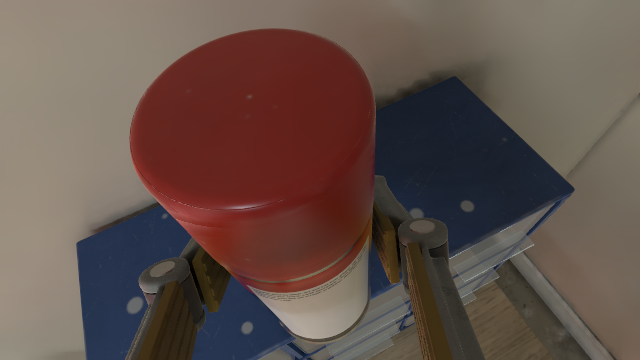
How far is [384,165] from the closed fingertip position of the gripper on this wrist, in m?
0.169

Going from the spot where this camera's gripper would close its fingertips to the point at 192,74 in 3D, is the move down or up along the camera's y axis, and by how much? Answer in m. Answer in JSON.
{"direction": "up", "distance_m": 0.050}

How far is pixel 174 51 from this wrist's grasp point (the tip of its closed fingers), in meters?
0.153

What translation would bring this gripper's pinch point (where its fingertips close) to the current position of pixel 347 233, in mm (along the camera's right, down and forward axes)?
(18, -6, -68)

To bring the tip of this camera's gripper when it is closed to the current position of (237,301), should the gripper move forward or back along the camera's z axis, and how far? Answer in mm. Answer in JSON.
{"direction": "forward", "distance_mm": 100}

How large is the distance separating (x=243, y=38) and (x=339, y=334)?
17.2 cm

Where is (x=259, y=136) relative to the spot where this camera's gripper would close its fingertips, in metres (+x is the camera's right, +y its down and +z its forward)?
(-0.004, -0.031, -0.089)

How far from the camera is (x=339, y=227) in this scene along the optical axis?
9.6cm

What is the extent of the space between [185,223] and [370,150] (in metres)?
0.048

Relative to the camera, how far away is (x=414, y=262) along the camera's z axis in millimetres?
108

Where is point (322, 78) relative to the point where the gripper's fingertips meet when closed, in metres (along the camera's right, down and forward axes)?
(0.010, -0.047, -0.081)

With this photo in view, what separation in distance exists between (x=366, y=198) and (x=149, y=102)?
64 mm

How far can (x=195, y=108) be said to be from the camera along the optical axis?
0.293ft

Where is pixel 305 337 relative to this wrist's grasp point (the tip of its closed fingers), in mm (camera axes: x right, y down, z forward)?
(1, 70, 36)

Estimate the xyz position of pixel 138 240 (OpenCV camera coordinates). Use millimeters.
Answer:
(-157, 52, 308)

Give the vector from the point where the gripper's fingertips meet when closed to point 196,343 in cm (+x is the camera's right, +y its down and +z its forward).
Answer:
(-8.0, 9.7, 8.7)

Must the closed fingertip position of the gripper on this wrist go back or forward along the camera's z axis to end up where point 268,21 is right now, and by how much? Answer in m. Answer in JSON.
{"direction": "forward", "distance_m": 0.079}

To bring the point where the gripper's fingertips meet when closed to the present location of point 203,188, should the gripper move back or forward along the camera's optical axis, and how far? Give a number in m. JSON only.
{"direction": "back", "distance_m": 0.095}

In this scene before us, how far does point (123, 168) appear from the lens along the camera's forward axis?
0.292 meters

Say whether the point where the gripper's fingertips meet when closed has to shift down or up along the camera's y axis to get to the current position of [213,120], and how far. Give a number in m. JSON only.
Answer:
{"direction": "up", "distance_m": 0.036}
